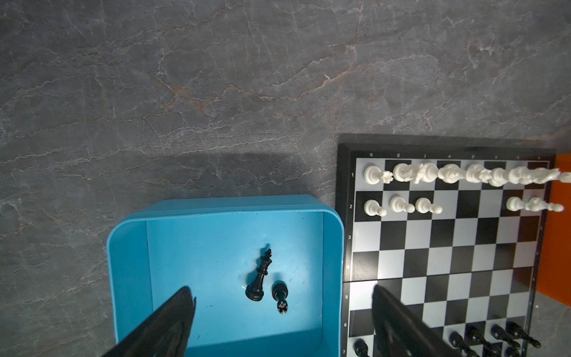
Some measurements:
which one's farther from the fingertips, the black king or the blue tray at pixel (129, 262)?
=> blue tray
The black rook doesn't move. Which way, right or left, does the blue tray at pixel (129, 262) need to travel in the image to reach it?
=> right
